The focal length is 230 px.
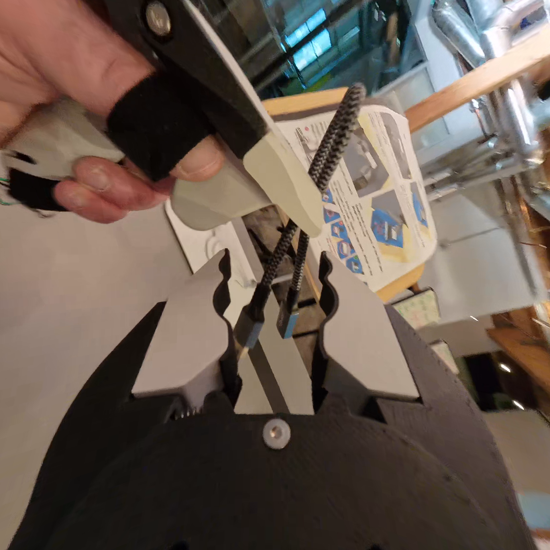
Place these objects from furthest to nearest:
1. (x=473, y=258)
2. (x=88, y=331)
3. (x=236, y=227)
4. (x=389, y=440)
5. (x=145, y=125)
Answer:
(x=473, y=258) > (x=236, y=227) > (x=88, y=331) > (x=145, y=125) > (x=389, y=440)

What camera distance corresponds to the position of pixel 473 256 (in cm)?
377.0

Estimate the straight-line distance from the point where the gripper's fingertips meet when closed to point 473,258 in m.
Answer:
4.867

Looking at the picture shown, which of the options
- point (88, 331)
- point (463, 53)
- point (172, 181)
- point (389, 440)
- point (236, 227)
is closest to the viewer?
point (389, 440)

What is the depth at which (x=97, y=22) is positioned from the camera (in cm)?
6.4

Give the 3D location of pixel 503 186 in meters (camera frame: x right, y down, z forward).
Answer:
(3.207, -1.247, 3.236)

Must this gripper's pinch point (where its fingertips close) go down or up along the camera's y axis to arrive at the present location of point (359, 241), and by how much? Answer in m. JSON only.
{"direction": "up", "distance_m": 0.037}

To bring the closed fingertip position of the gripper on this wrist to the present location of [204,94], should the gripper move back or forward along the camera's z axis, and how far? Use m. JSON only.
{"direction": "back", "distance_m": 0.082}

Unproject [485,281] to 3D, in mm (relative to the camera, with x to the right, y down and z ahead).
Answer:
(3443, 110, 3782)

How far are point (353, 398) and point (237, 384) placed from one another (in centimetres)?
31.9

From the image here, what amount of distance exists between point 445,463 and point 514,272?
16.920 ft

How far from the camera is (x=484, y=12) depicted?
2.200 metres

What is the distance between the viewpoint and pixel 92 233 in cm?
24.0

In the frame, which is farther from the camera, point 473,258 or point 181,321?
point 473,258

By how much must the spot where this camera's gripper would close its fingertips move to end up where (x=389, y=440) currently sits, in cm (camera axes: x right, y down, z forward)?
(2.4, 5.0, -10.4)

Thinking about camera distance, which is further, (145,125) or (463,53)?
(463,53)

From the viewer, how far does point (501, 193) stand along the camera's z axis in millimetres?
3368

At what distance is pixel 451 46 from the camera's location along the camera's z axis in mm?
2825

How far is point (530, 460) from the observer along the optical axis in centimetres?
462.6

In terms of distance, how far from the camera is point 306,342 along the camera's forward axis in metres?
2.719

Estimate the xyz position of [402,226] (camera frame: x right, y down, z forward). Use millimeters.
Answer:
(215, -82, 389)

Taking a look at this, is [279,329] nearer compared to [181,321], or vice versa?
[181,321]

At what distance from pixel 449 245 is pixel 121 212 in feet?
15.789

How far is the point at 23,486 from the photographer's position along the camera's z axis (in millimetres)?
149

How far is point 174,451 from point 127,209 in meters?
0.122

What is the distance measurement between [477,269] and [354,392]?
497.3 centimetres

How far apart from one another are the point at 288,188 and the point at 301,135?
0.291 meters
